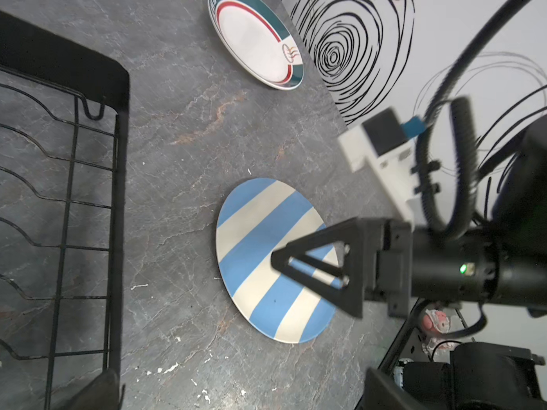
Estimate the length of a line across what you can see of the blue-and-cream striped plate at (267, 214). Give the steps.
Real size ≈ 19.8 cm
Edges: (262, 178), (283, 342)
Size in the image = sqrt((283 - 262)^2 + (342 - 178)^2) = 165 px
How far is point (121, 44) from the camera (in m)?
0.315
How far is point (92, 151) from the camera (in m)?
0.253
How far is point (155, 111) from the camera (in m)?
0.311
